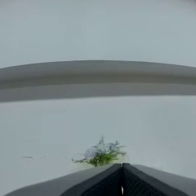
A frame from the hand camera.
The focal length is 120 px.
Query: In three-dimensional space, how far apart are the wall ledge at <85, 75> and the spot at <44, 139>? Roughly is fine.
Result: roughly 47 centimetres
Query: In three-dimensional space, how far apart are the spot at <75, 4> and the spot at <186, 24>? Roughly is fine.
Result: roughly 98 centimetres
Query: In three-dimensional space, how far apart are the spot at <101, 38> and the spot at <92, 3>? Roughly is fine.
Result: roughly 42 centimetres
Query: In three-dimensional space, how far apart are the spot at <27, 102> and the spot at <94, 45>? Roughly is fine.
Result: roughly 54 centimetres
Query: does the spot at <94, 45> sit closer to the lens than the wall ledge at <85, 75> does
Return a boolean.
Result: true
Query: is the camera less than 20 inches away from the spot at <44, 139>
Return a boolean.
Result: false
